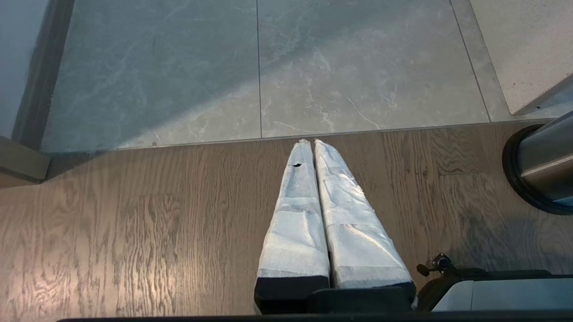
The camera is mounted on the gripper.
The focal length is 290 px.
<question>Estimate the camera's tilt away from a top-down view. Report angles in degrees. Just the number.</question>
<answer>20</answer>
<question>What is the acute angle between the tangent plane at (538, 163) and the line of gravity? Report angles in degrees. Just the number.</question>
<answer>3</answer>
